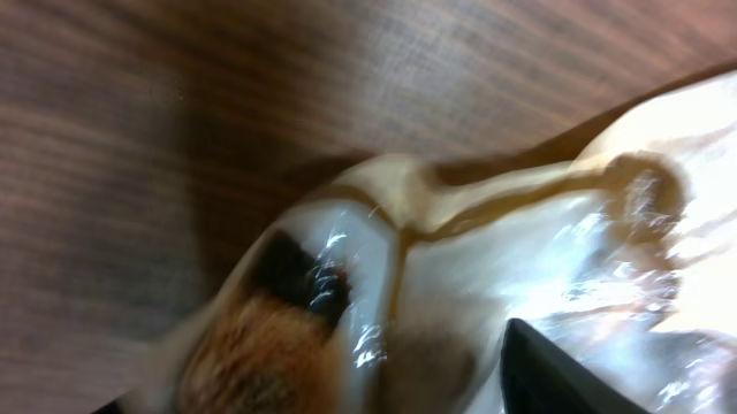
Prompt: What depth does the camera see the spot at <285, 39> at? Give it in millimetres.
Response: Roughly 77 millimetres from the viewpoint.

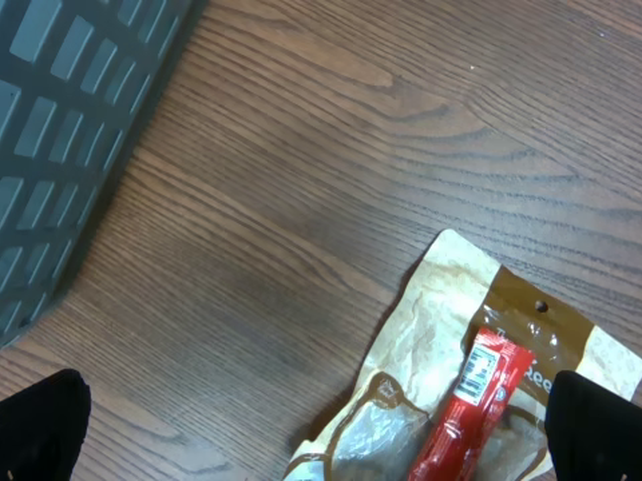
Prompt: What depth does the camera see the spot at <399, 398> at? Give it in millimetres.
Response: Roughly 278 millimetres from the viewpoint.

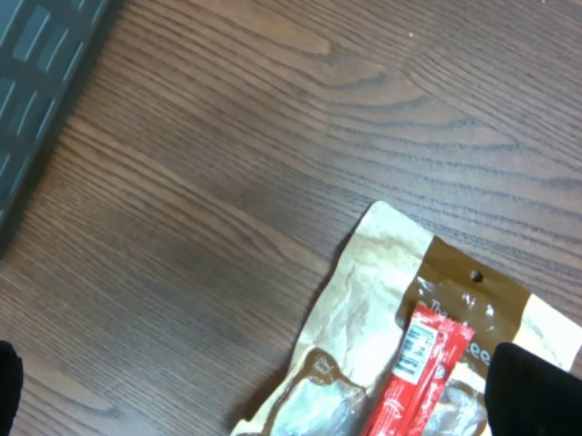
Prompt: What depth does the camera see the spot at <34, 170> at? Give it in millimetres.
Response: Roughly 264 millimetres from the viewpoint.

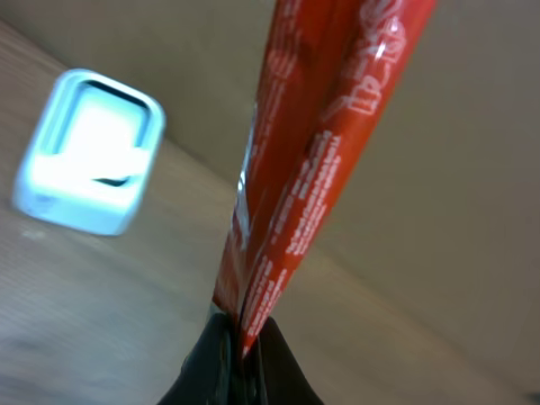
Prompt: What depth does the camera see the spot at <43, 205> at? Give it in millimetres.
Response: Roughly 309 millimetres from the viewpoint.

